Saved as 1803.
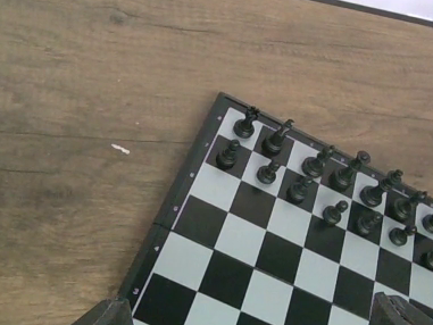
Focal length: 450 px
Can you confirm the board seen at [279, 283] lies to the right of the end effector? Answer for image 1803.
yes
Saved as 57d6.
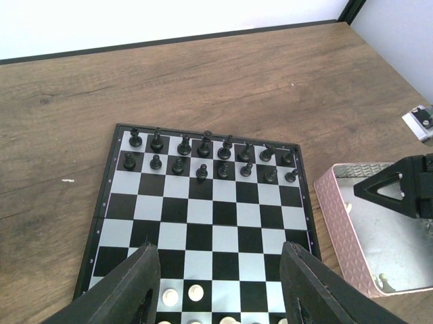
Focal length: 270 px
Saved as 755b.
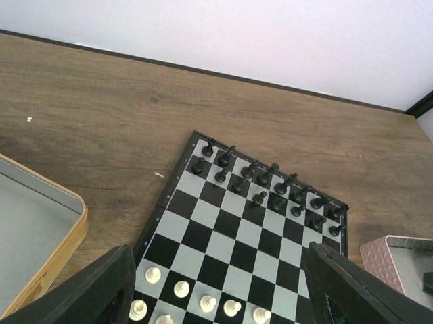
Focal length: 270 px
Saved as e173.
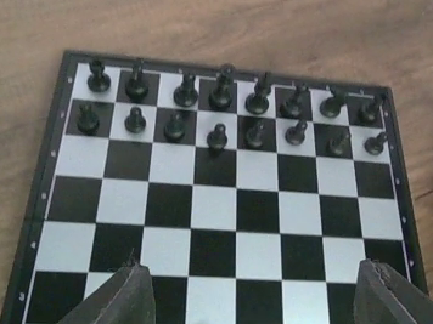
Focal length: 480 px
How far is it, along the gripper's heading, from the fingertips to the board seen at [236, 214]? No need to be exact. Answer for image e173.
21 centimeters
